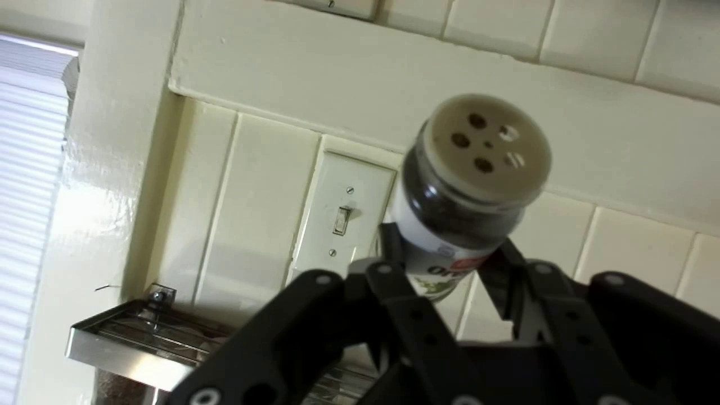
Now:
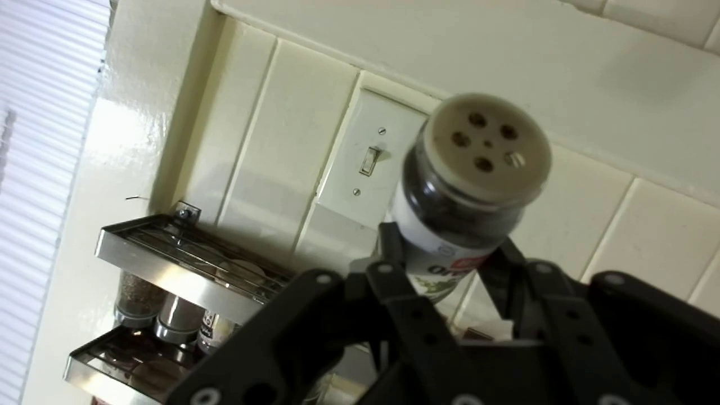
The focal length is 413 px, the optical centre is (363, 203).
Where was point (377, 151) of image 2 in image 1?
[347, 210]
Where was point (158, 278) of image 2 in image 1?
[135, 371]
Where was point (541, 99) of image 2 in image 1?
hidden
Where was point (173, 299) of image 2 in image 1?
[153, 391]
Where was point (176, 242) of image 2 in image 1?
[153, 327]
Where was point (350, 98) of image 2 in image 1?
[315, 162]
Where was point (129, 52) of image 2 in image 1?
[89, 141]
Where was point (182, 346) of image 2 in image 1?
out of view
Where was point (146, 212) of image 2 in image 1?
[118, 301]
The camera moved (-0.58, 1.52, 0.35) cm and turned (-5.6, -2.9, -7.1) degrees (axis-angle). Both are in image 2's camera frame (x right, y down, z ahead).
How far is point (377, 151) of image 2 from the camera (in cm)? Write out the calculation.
Same point in image 1: (347, 210)
Lens distortion: small
Without the rotation = (347, 210) rotated by (5.6, 2.9, 7.1) degrees = (370, 169)
Parallax in y = 169 − 151 = 18 px
Pixels from centre = 169 − 203 = -34 px
Depth = (focal length × move down − pixels from centre × move ahead) ÷ parallax = (413 × 1.52 − (-34) × 0.35) ÷ 18 = (627.76 − (-11.9)) ÷ 18 = 639.66 ÷ 18 = 35.5 cm
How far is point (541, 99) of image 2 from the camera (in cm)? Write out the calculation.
Same point in image 1: hidden, so can't triangulate
Depth by eye ≈ 32.1 cm
